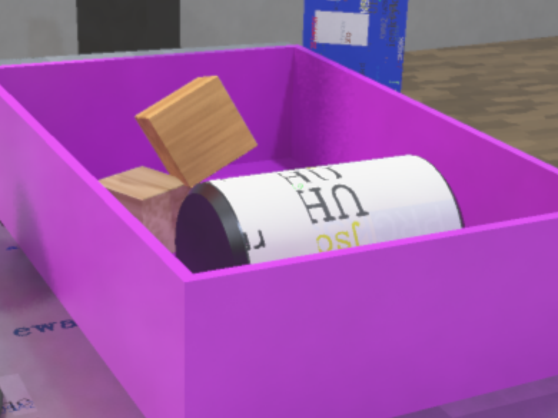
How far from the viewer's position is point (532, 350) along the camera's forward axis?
0.459 metres

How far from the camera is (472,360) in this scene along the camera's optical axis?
0.445 m

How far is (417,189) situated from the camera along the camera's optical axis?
474mm

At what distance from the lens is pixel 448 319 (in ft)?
1.414

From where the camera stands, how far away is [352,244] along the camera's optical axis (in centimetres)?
45.1

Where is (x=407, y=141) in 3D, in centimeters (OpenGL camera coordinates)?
(6.9, 3.6, -59.7)

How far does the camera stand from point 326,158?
2.230 ft

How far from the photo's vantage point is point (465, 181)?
55.3cm

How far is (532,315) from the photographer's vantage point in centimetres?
45.2

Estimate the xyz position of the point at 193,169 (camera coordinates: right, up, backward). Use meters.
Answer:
(-0.042, 0.019, -0.553)

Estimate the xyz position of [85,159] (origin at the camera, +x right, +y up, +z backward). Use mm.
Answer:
(-113, 29, -660)

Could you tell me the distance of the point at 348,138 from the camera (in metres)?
0.653

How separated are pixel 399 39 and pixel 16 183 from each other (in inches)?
11.13
